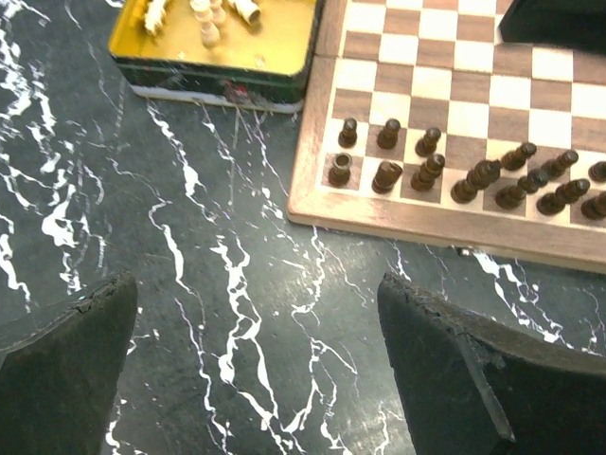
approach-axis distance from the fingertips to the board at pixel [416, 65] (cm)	24.3
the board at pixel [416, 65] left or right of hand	right
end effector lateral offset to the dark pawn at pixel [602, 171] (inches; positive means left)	-9.8
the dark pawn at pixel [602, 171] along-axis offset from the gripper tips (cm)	14.0
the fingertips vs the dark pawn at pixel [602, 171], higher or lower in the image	lower
